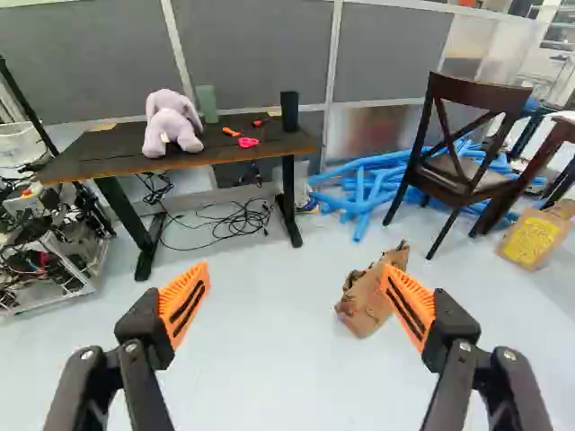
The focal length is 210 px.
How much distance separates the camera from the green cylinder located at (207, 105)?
1132 millimeters
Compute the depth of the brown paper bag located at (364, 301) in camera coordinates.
863 millimeters
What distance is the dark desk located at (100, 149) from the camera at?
931 millimeters
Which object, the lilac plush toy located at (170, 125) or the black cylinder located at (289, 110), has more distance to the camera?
The black cylinder
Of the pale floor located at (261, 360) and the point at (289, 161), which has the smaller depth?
The pale floor located at (261, 360)
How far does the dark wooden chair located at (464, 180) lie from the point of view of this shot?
1008 millimeters
